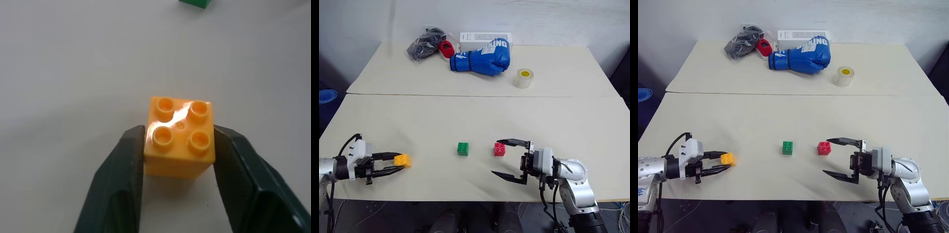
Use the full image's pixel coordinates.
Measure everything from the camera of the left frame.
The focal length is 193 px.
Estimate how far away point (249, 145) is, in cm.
7.3
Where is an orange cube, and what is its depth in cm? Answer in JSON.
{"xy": [180, 139], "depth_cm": 8.6}
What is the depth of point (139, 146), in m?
0.081
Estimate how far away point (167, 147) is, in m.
0.082
